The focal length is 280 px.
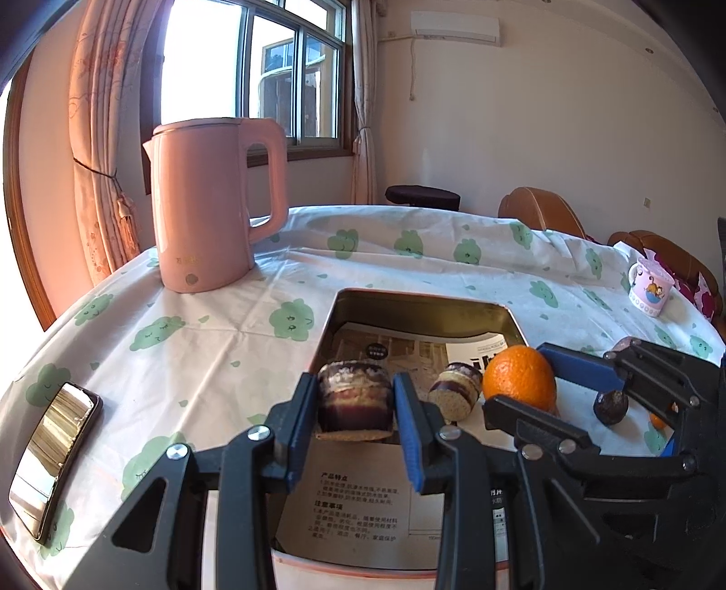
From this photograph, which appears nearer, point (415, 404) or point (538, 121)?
point (415, 404)

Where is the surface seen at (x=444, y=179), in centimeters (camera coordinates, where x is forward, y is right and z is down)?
(220.0, 80.3, -117.1)

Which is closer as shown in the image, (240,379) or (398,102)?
(240,379)

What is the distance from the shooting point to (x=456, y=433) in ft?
0.25

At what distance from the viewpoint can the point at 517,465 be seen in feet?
0.20

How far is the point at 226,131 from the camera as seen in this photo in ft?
0.79

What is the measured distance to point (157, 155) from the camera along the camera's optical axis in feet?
0.72

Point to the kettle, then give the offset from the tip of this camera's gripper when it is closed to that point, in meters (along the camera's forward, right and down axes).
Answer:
[213,204], offset (0.144, -0.165, -0.158)

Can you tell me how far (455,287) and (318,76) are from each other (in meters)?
2.14

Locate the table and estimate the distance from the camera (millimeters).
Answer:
(408, 268), 359 millimeters

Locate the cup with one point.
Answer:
[651, 292]

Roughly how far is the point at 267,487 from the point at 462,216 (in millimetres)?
453

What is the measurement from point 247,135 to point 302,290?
204 millimetres

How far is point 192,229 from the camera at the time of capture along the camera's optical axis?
0.898 feet

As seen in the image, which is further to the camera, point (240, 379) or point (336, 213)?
point (336, 213)

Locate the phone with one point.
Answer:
[54,454]

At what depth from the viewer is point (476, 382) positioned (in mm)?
163

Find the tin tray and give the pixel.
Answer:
[510, 317]

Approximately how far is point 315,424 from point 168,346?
0.647 feet

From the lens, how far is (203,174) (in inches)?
9.82

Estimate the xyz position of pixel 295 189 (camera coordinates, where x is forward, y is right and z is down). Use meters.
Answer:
(1.551, -0.363, -0.737)

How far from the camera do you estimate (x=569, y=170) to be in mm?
1646
